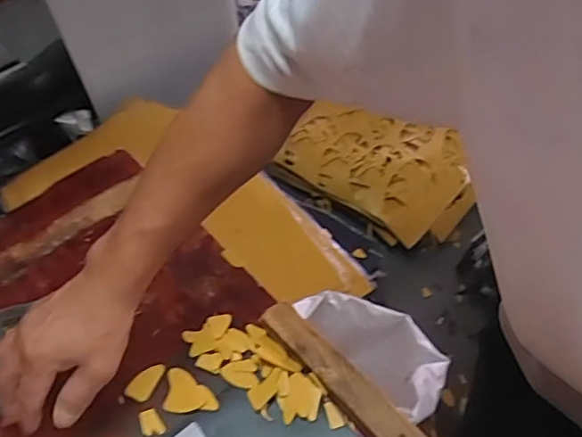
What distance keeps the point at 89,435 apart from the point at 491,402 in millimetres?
793

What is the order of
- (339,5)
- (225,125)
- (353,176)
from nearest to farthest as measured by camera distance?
1. (339,5)
2. (225,125)
3. (353,176)

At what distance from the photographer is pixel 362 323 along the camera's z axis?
1079mm

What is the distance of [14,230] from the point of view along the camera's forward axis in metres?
0.682

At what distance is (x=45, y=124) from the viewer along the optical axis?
1.804m

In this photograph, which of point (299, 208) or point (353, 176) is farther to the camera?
point (353, 176)

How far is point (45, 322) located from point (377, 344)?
73.3 centimetres

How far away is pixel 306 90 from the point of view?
1.277 ft

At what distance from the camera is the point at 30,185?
1567 millimetres

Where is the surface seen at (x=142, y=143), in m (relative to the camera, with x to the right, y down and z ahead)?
(-0.466, -0.236, 1.707)

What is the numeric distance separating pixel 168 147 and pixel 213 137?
35 millimetres

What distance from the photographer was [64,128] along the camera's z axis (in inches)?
73.43

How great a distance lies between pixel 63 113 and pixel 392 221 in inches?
46.45

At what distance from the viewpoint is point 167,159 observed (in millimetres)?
419

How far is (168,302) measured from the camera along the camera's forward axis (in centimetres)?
59.7

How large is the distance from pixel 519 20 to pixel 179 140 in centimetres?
25.7

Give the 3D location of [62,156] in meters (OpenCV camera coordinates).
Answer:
(-0.691, -0.188, 1.651)

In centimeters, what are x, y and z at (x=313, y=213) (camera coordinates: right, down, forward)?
(5.7, -1.3, 140.4)

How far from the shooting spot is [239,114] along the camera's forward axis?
0.409m

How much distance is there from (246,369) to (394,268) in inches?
44.44

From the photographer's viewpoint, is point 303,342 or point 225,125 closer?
point 225,125

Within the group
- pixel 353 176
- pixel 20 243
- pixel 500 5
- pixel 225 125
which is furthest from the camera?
pixel 353 176

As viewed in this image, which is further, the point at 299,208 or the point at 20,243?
the point at 299,208
